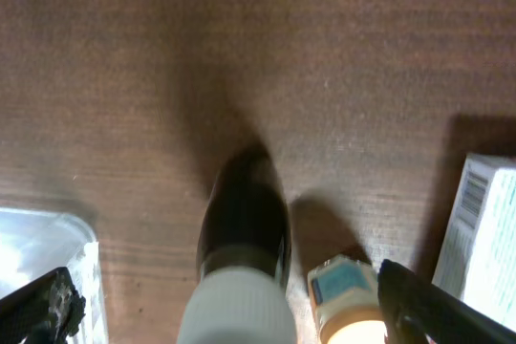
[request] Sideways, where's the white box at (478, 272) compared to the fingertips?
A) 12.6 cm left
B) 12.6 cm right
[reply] B) 12.6 cm right
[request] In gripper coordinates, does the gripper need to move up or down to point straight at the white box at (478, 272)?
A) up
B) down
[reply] B) down
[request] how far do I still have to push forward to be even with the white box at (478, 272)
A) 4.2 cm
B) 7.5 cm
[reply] A) 4.2 cm
